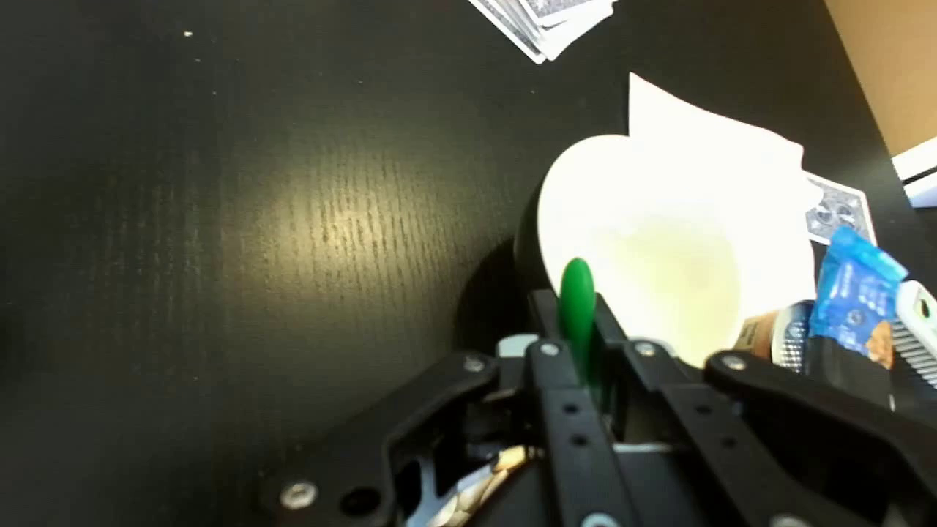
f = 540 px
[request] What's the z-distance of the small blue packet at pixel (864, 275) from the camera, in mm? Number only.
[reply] 283
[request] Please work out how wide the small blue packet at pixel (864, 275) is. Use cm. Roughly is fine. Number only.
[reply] 4
